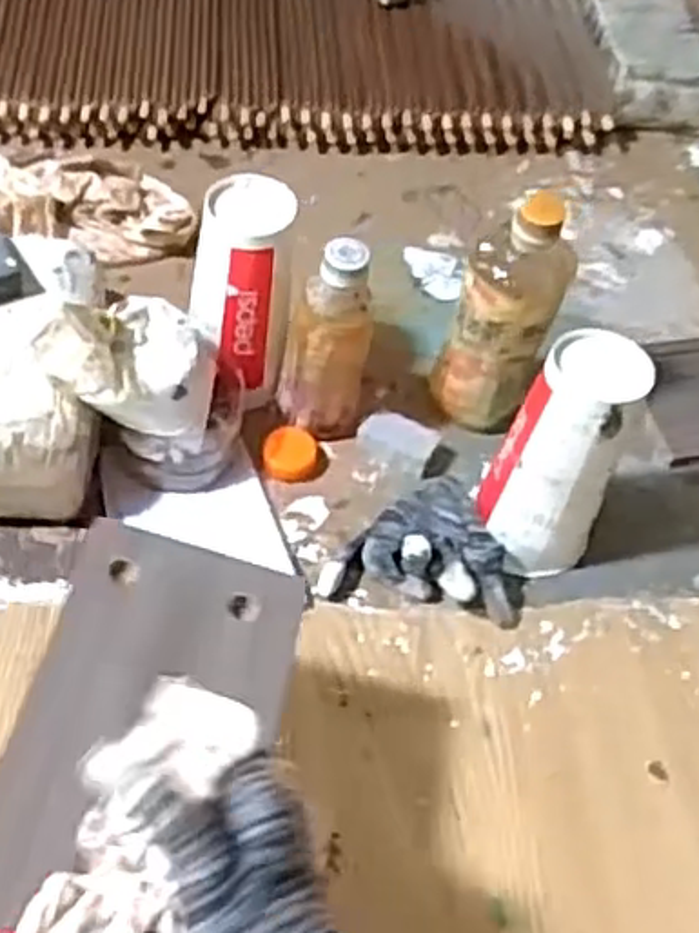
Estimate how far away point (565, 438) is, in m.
0.672
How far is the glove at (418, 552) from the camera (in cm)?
74.4
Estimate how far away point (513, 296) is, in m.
0.740
